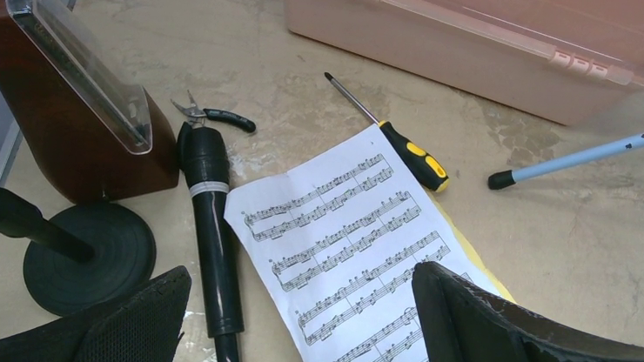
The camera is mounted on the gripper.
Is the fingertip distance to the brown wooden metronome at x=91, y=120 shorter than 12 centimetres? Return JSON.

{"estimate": false}

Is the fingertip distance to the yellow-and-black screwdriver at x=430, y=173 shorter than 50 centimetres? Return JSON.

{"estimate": true}

